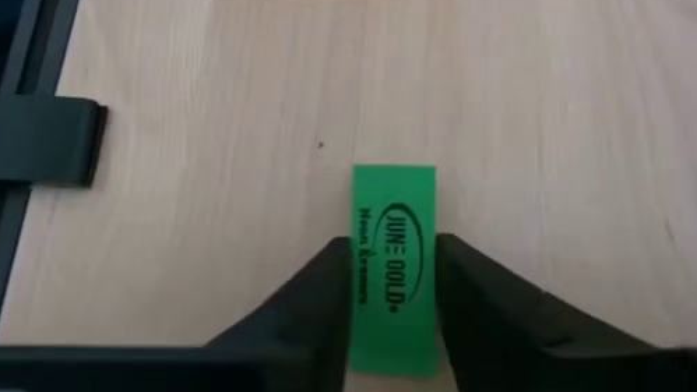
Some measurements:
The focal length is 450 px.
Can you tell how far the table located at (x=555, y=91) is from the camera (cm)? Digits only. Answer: 10.7
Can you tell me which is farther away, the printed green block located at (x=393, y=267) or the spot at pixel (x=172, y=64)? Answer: spot at pixel (x=172, y=64)
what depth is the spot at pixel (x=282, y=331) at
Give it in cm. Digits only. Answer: 6.3
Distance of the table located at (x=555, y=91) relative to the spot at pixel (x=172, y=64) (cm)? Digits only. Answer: 9.8
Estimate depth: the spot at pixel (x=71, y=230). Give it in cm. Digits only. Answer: 11.5
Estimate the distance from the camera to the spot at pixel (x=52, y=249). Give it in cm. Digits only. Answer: 11.5
